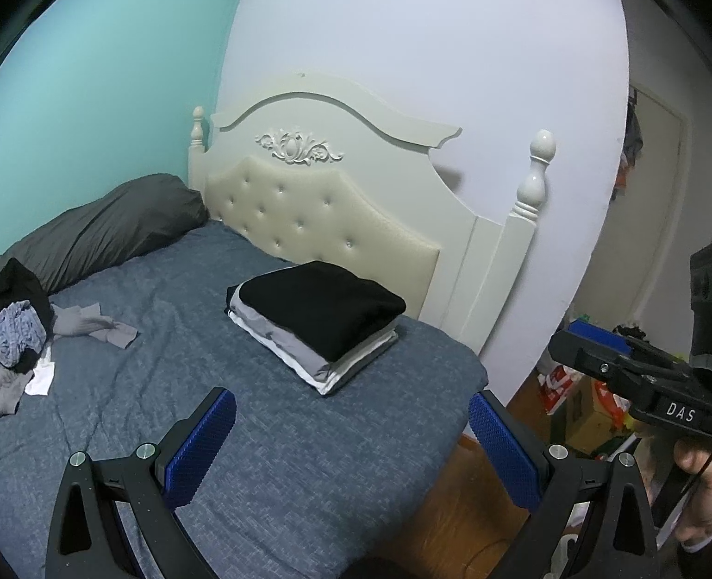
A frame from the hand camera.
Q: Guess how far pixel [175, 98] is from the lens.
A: Estimated at 91.6 centimetres.
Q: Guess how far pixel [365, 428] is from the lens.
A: Estimated at 47.7 centimetres.
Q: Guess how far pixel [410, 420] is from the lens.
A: Estimated at 50.2 centimetres.
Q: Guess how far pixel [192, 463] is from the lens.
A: Estimated at 6.8 centimetres.
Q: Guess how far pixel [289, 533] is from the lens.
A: Estimated at 29.0 centimetres.
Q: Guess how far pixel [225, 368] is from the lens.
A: Estimated at 56.4 centimetres.
